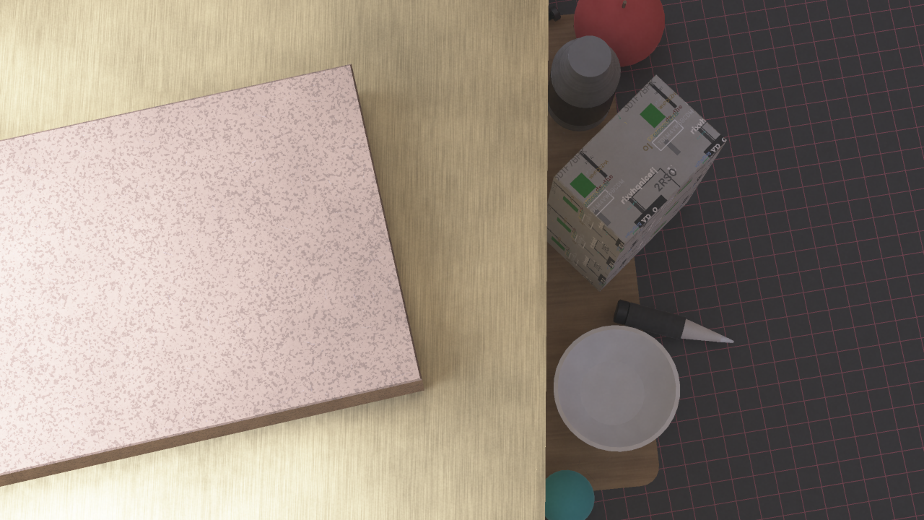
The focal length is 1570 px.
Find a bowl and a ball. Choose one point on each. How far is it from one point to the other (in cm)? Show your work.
Bowl: pixel (616, 388), depth ≈ 114.5 cm
Ball: pixel (568, 496), depth ≈ 109.4 cm
Offset across the image ≈ 8.1 cm
Depth offset = 114.5 − 109.4 = 5.1 cm
Distance = √(offset across the image² + depth offset²) = √(8.1² + 5.1²) = 9.6 cm
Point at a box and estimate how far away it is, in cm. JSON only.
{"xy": [629, 182], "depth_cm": 99.2}
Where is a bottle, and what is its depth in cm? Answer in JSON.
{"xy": [582, 83], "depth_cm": 109.9}
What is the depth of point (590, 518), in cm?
113.1
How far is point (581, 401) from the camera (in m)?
1.143
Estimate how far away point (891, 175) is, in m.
1.180
